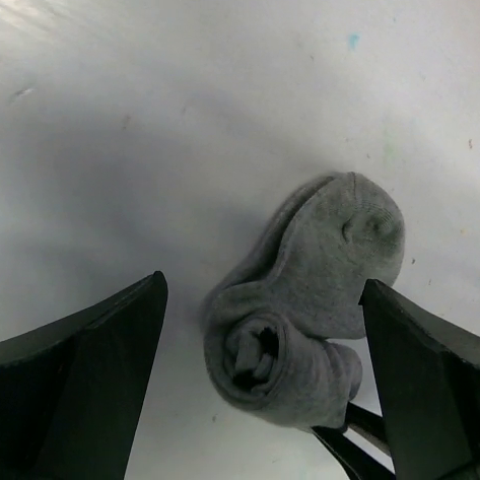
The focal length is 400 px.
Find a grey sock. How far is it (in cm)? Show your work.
Position in the image: (336, 236)
Edge pixels: (259, 416), (343, 175)
Apparent span = √((343 − 259)² + (416 − 175)²) = 255 px
Physical span ≈ 11.0 cm
Depth = focal length × physical span ÷ apparent span = 400 × 11.0 ÷ 255 = 17.3 cm
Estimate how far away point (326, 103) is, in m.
0.174
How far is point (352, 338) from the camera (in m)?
0.206
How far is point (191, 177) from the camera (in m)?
0.155
